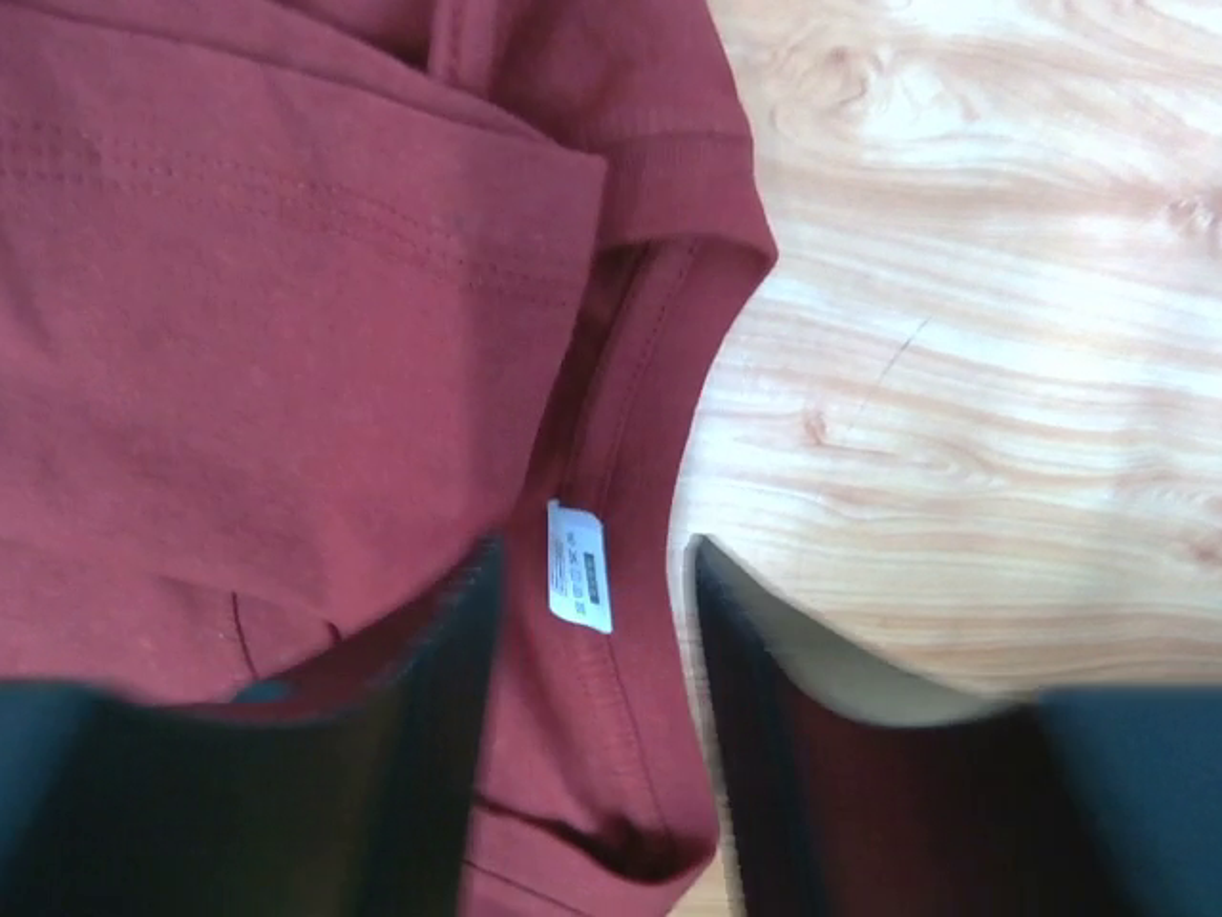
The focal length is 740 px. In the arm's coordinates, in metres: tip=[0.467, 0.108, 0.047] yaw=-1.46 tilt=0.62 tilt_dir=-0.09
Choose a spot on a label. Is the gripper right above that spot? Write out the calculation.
Label: at (579, 600)
Going straight down, the gripper lands at: (593, 544)
Gap right in the image: about -0.003 m
Gap up in the image: about -0.015 m
Image right, in the arm's axes = (cos(yaw), sin(yaw)) = (cos(-1.46), sin(-1.46)) = (0.111, -0.994)
Image up, in the arm's axes = (-sin(yaw), cos(yaw)) = (0.994, 0.111)
Move = gap right * image right + gap up * image up = -0.003 * (0.111, -0.994) + (-0.015) * (0.994, 0.111) = (-0.015, 0.001) m
New position = tip + move = (0.467, 0.108) + (-0.015, 0.001) = (0.452, 0.109) m
Distance to move = sqrt((-0.015)^2 + 0.001^2) = 0.015 m
Lined up (within 0.02 m)? 0.015 < 0.02, so yes
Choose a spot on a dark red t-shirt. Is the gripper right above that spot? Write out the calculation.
Dark red t-shirt: at (371, 277)
Going straight down, the gripper lands at: (593, 544)
Gap right in the image: about -0.040 m
Gap up in the image: about 0.055 m
Image right, in the arm's axes = (cos(yaw), sin(yaw)) = (cos(-1.46), sin(-1.46)) = (0.111, -0.994)
Image up, in the arm's axes = (-sin(yaw), cos(yaw)) = (0.994, 0.111)
Move = gap right * image right + gap up * image up = -0.040 * (0.111, -0.994) + 0.055 * (0.994, 0.111) = (0.050, 0.046) m
New position = tip + move = (0.467, 0.108) + (0.050, 0.046) = (0.517, 0.154) m
Distance to move = sqrt(0.050^2 + 0.046^2) = 0.068 m
Lined up (within 0.02 m)? 0.068 >= 0.02, so no
